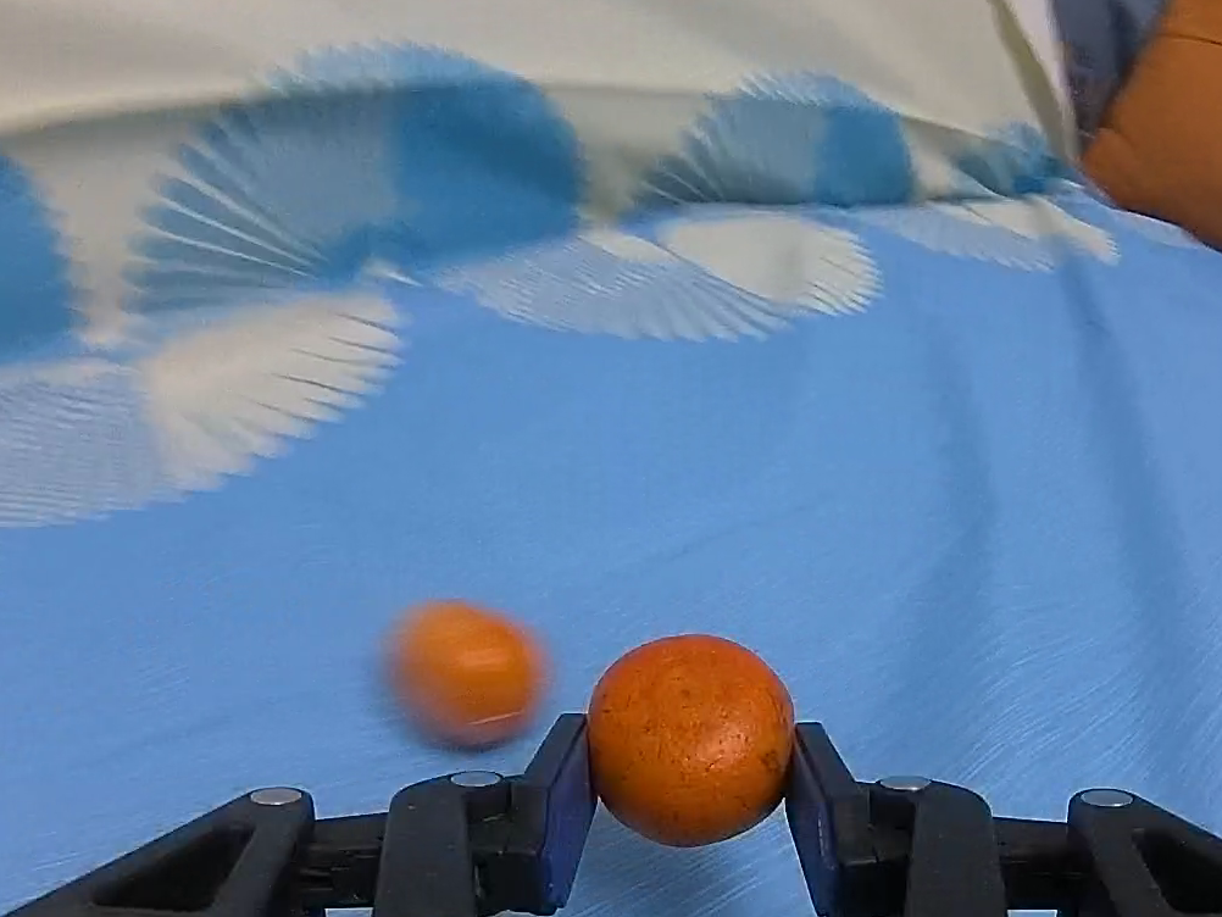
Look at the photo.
Suppose a depth sensor read the smaller orange fruit @ x=692, y=742 as exactly as far away as the blurred twin fruit @ x=466, y=674, and the reading for the blurred twin fruit @ x=466, y=674 was accurate. Was the reading for the smaller orange fruit @ x=692, y=742 too low or too high?
Answer:
too high
If you scanned the image starting at its left edge, which would you reach last, the blurred twin fruit @ x=466, y=674 or the smaller orange fruit @ x=692, y=742?
Answer:
the smaller orange fruit
Does reaching the blurred twin fruit @ x=466, y=674 with the camera take a longer move than reaching the smaller orange fruit @ x=692, y=742?
Answer:
yes
